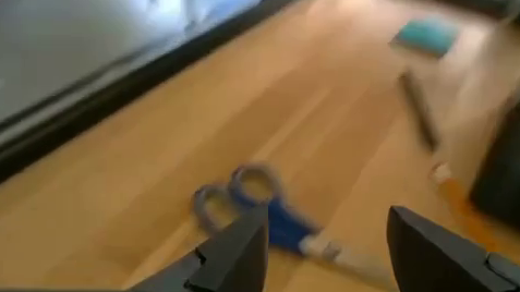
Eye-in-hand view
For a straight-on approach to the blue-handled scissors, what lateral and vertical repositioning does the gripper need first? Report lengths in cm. Left: 0.4 cm; down: 8.5 cm
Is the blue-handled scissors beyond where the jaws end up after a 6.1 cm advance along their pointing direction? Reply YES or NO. YES
